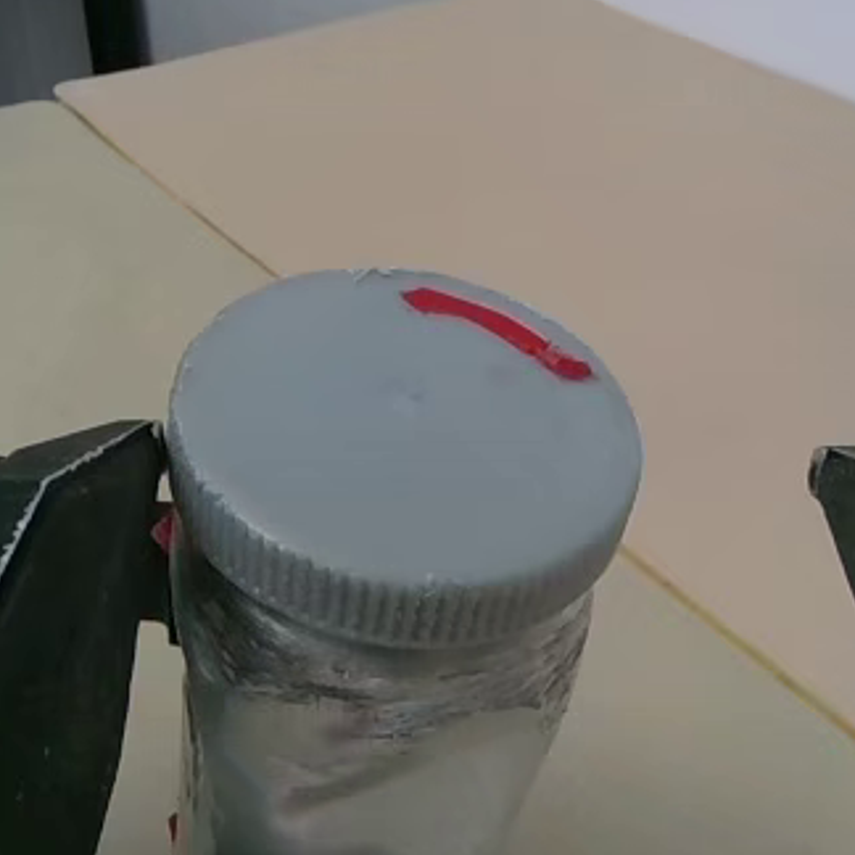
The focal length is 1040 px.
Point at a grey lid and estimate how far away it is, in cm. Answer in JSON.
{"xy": [410, 481], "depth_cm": 8.7}
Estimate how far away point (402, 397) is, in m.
0.096
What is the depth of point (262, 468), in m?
0.086
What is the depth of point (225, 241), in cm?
49.1
